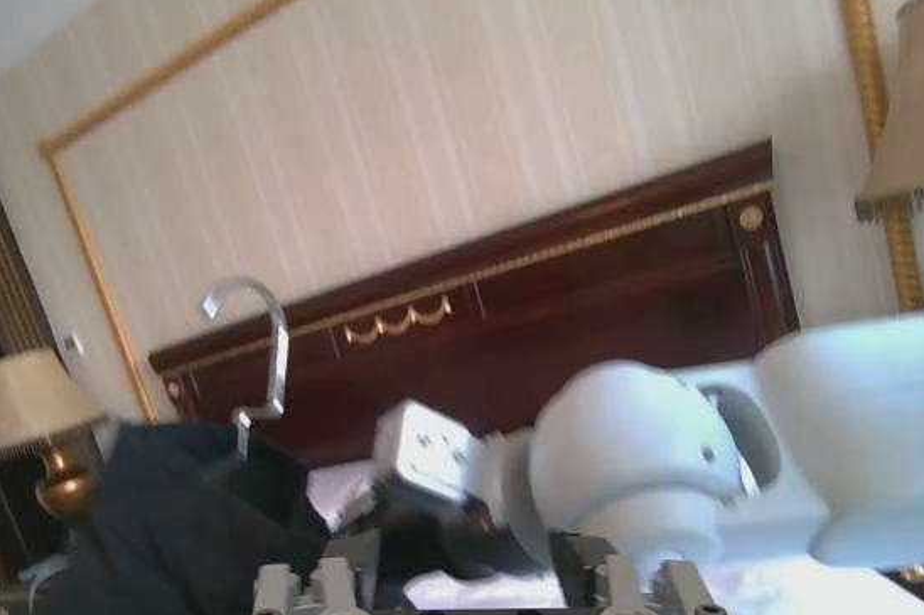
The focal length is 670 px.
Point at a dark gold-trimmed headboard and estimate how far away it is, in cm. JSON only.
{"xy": [661, 273], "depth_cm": 151.8}
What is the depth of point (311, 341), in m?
2.00
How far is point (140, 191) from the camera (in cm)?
220.8
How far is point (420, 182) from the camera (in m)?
1.77
